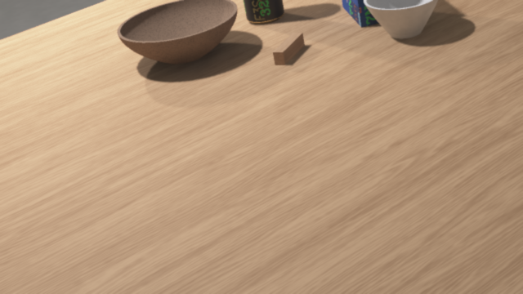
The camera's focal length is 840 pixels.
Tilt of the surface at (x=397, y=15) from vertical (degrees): 26
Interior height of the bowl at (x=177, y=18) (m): 0.043
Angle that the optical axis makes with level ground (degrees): 27
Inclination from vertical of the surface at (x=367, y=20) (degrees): 0
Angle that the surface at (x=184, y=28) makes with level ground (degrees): 40
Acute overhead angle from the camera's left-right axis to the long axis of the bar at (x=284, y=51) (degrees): 64
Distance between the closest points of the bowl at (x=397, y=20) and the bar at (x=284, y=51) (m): 0.085
